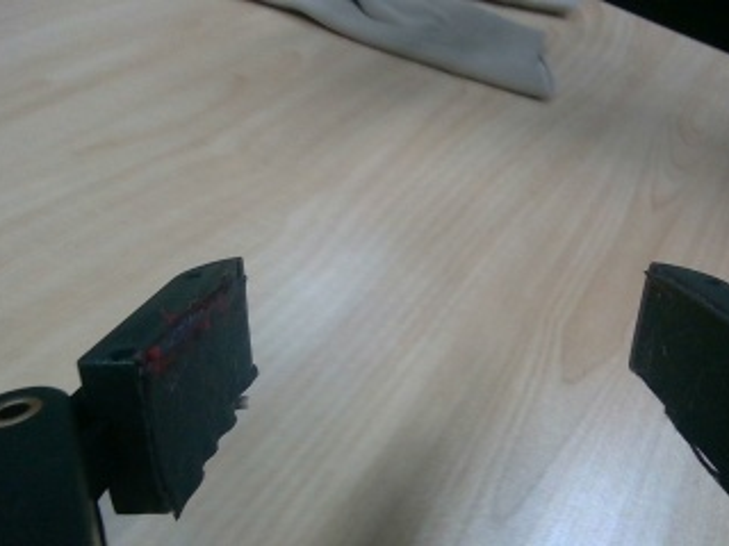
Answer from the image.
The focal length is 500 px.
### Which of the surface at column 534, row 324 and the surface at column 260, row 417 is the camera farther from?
surface at column 534, row 324

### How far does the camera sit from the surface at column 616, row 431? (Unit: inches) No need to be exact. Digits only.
7

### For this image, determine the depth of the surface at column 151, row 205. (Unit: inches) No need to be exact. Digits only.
8

